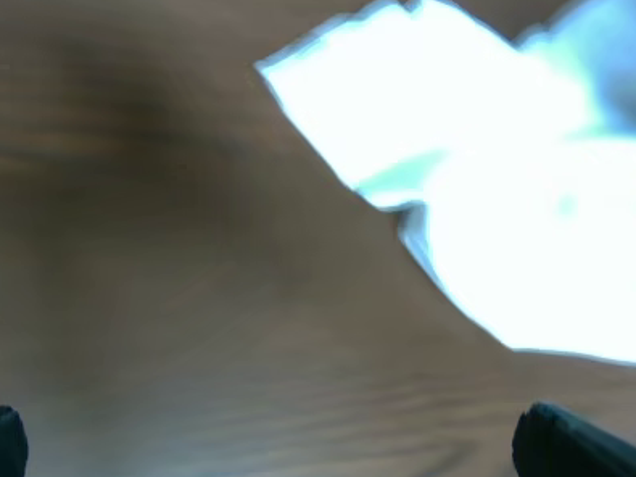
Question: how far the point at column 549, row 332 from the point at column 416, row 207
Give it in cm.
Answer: approx 11.7 cm

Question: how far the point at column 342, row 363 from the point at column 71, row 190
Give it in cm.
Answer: approx 17.0 cm

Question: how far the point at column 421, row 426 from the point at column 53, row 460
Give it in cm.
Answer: approx 19.1 cm

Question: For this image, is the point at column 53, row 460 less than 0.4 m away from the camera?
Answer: yep

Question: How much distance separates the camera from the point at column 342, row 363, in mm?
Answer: That's 288 mm.

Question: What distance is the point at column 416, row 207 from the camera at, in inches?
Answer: Somewhere near 12.9 in.

